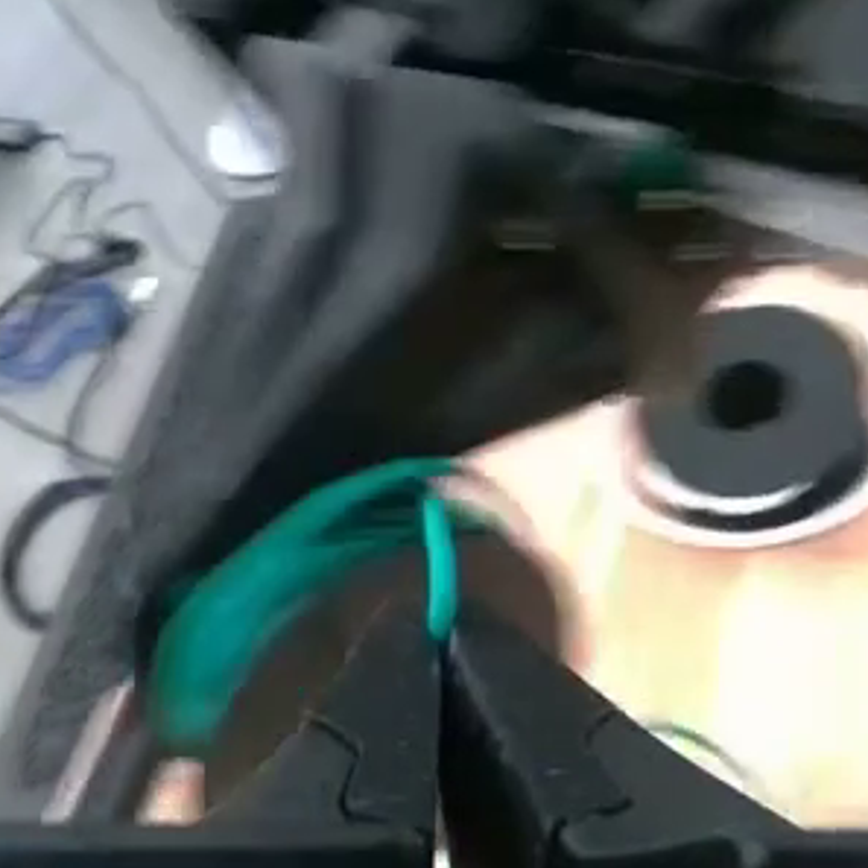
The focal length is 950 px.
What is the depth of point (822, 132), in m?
0.11
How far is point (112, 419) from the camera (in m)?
1.72
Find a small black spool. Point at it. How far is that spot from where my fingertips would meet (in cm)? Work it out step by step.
Where the fingertips would meet: at (440, 639), depth ≈ 11.0 cm
Small black spool: at (764, 448), depth ≈ 26.7 cm
Ahead = object depth − fingertip depth = 26.7 − 11.0 = 15.7 cm
Right of the fingertips ≈ 10.6 cm
Down from the fingertips ≈ -2.6 cm
Distance = √(ahead² + right² + down²) = √(15.7² + 10.6² + (-2.6)²) = 19.1 cm
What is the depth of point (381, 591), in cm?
13.1
